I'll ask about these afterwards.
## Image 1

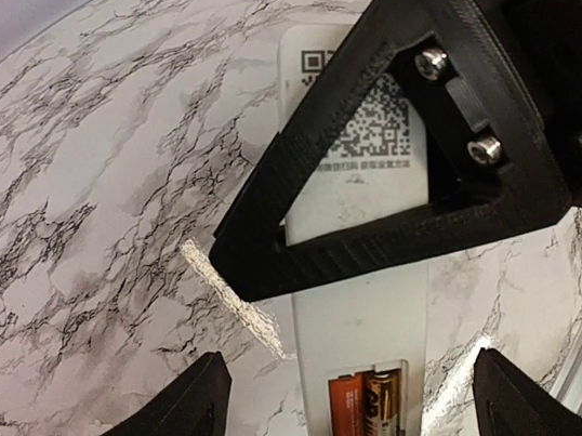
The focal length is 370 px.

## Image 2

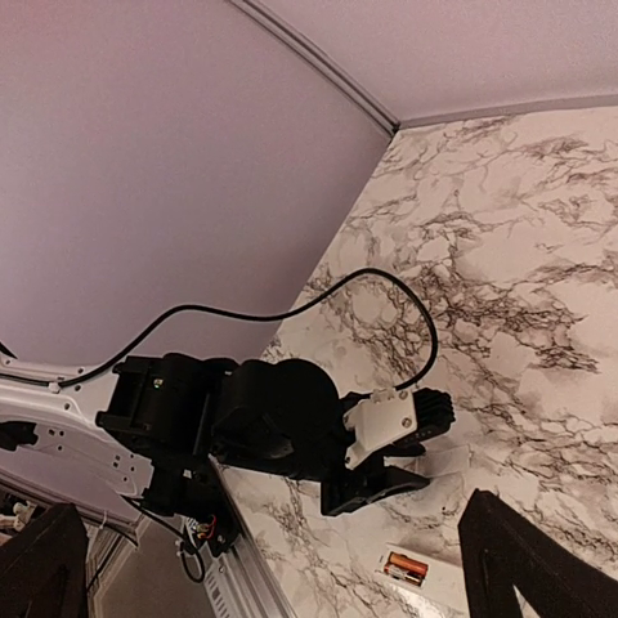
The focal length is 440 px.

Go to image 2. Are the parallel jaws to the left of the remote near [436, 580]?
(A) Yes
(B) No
(A)
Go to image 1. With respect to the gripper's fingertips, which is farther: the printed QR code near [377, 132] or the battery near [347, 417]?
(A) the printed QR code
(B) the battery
(A)
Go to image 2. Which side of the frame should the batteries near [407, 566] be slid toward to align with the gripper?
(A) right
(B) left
(B)
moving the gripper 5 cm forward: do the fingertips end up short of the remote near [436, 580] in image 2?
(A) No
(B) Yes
(B)
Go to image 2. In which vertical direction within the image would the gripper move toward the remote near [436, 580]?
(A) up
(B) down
(B)
